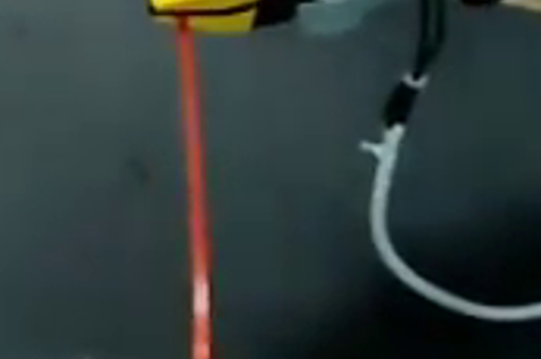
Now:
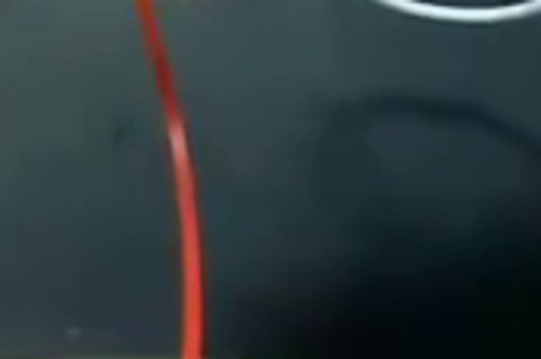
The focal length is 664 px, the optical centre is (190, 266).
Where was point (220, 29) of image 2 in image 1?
[244, 73]
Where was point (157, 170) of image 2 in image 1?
[174, 201]
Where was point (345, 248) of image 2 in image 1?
[361, 279]
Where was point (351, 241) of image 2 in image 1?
[367, 273]
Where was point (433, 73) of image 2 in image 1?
[446, 109]
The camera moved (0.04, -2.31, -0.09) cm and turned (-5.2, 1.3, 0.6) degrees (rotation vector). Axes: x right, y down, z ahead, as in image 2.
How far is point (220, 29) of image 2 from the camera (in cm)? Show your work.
Match in image 1: (244, 73)
Lens distortion: too large to triangulate
Estimated depth ≈ 58.1 cm
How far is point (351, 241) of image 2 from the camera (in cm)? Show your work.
Match in image 1: (367, 273)
Lens distortion: small
Without the rotation = (367, 273) rotated by (5.2, -1.3, -0.6) degrees = (351, 211)
Parallax in y = 211 - 241 = -30 px
Pixels from centre = 211 - 266 = -55 px
Depth = (focal length * move down - pixels from centre * move ahead) / parallax = (664 * (-2.31) - (-55) * (-0.09)) / (-30) = (-1533.84 - 4.95) / (-30) = -1538.79 / (-30) = 51.3 cm
